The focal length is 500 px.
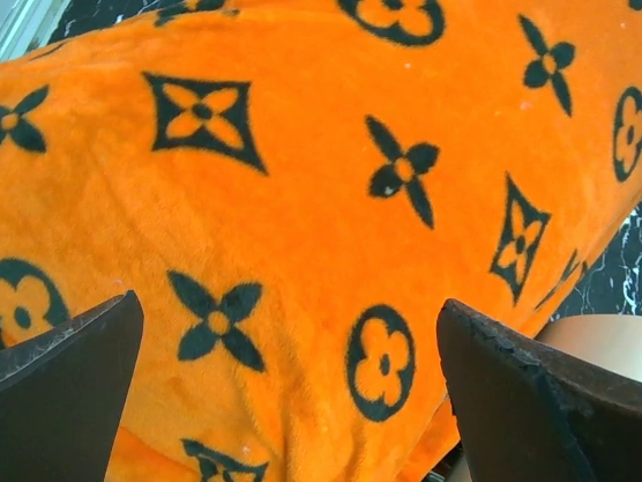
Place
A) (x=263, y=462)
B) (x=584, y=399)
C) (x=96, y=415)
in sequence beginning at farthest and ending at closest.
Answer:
1. (x=263, y=462)
2. (x=96, y=415)
3. (x=584, y=399)

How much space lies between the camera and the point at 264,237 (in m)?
0.239

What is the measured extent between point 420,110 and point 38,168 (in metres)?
0.200

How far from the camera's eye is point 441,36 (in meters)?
0.285

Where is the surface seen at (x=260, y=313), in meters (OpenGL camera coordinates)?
(-0.030, -0.035, -0.240)

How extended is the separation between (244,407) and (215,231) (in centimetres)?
9.1

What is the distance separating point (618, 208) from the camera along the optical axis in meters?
0.383

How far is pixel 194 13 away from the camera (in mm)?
281

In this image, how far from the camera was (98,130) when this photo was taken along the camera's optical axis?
24.1cm

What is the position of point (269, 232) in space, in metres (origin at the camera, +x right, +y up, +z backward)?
(-0.025, 0.004, -0.240)

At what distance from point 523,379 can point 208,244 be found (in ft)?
0.552

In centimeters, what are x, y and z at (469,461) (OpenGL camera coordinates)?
(3.6, -5.4, -12.3)

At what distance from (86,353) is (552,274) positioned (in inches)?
12.54

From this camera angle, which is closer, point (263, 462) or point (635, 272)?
point (263, 462)

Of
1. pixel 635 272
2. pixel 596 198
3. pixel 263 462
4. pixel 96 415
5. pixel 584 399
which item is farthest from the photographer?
pixel 635 272

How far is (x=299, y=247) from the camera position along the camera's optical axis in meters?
0.244

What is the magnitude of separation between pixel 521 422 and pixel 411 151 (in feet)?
0.634

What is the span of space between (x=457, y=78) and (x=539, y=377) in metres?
0.230

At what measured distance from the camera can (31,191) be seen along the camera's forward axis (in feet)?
0.779

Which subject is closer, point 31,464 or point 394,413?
point 31,464

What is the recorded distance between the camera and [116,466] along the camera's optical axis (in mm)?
250

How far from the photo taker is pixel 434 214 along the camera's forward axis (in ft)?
0.904

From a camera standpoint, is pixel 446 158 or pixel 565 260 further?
pixel 565 260
